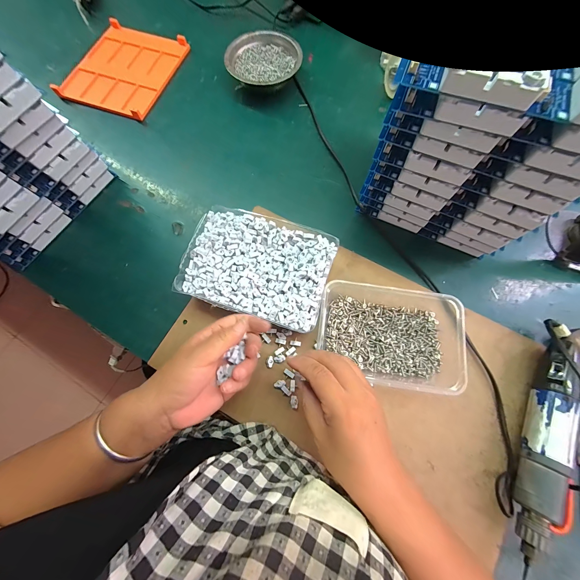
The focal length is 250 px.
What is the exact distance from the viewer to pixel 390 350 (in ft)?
0.999

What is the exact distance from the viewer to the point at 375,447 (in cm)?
19.6

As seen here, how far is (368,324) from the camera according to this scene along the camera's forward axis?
0.322 meters

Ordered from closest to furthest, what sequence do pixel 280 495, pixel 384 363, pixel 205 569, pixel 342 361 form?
1. pixel 205 569
2. pixel 280 495
3. pixel 342 361
4. pixel 384 363

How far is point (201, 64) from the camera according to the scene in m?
0.469

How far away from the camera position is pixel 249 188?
0.395 metres

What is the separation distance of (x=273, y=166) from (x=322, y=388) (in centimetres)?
34.6

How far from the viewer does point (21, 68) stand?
46.7 centimetres

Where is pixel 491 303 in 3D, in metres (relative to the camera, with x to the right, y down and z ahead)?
(0.273, 0.018, 0.340)

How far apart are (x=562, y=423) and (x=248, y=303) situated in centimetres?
35.6

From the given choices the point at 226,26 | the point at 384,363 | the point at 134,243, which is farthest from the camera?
the point at 226,26

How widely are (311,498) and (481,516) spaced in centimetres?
22.1

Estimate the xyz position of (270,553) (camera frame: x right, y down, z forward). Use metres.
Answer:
(-0.012, 0.160, 0.152)

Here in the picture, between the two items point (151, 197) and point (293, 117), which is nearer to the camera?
point (151, 197)

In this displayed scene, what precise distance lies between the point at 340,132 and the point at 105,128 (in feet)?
1.328

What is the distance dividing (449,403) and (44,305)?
155.5cm

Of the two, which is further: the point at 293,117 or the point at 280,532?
the point at 293,117

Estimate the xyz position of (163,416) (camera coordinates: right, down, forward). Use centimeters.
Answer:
(-11.3, 11.3, 22.5)

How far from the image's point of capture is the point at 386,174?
0.961ft

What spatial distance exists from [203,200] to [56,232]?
0.718 ft

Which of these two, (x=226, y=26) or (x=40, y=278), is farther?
(x=226, y=26)

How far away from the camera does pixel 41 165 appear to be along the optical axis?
316mm

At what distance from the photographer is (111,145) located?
0.420 meters
